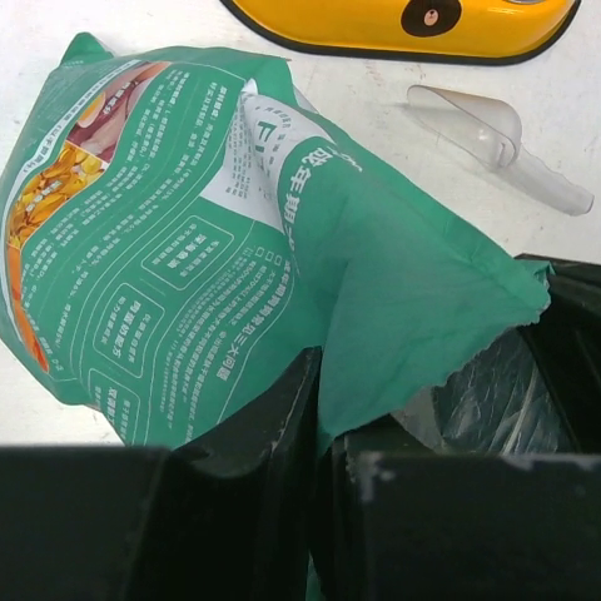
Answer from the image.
required lateral move for the yellow double-bowl feeder at (491, 31) = Right
forward gap from the jaw tips along the gripper's pointing direction to the yellow double-bowl feeder at (491, 31) = 38.9 centimeters
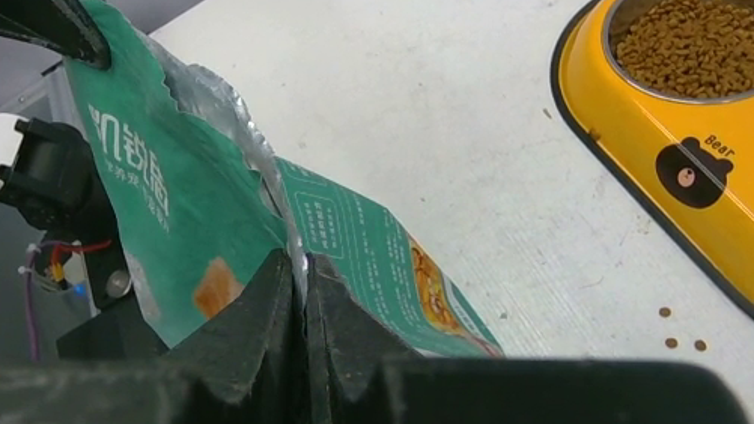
required lateral move for the yellow double-bowl feeder at (697, 160) = Right
forward gap from the jaw tips along the gripper's pointing direction to the yellow double-bowl feeder at (697, 160) = 20.3 centimeters
